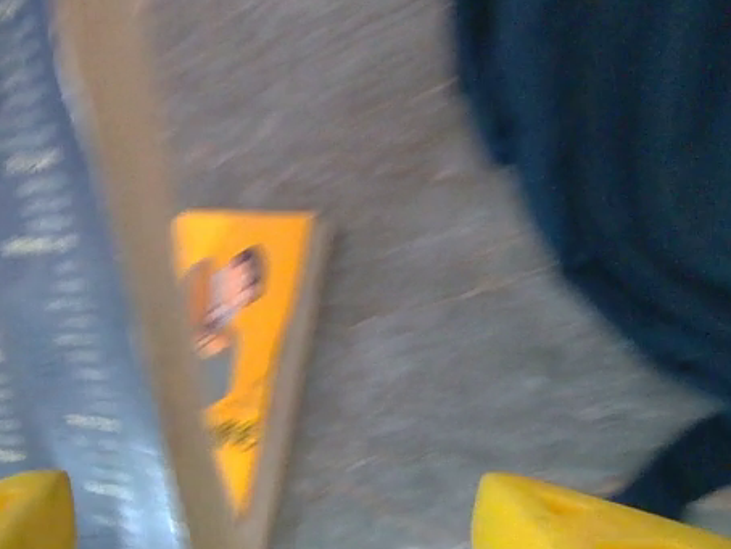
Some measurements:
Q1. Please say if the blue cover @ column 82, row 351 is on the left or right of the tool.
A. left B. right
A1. A. left

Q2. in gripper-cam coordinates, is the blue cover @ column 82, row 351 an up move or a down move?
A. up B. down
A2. A. up

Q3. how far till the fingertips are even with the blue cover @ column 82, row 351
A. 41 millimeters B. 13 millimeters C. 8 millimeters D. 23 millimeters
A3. D. 23 millimeters

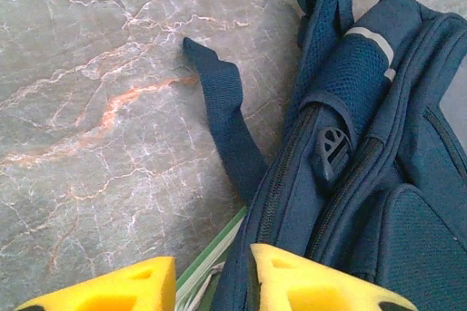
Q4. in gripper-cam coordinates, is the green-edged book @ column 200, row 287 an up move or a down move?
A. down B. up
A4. A. down

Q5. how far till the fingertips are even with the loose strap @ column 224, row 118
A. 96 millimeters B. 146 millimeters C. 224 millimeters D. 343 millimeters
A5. B. 146 millimeters

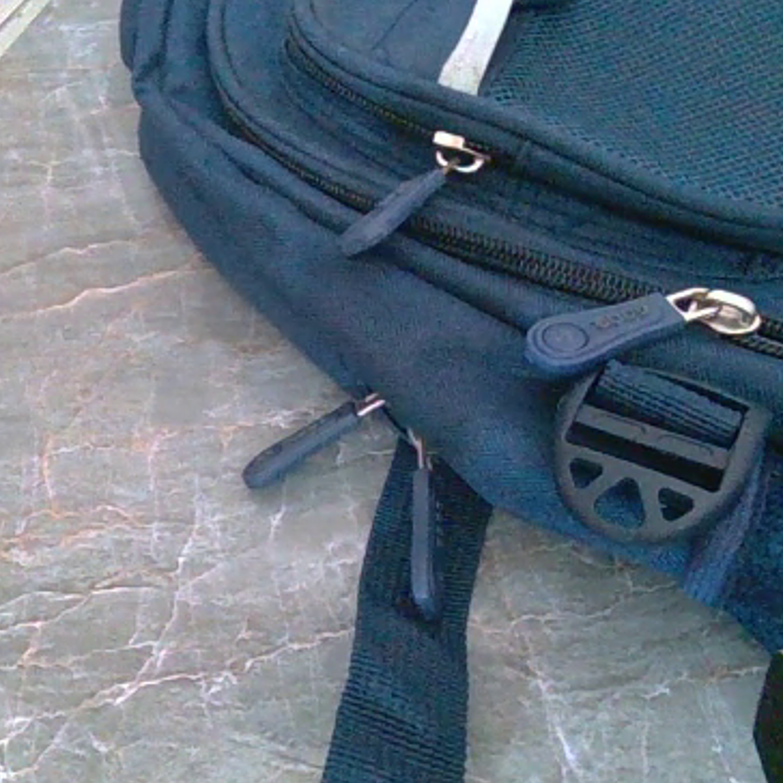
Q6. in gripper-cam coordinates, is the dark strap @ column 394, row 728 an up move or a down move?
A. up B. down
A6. B. down

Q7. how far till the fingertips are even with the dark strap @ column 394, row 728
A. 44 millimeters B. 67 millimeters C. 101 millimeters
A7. A. 44 millimeters

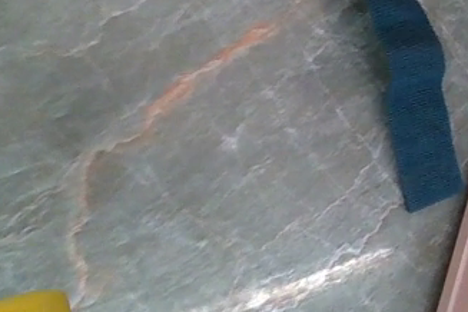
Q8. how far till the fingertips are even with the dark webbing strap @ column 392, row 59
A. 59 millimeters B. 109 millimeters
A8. B. 109 millimeters

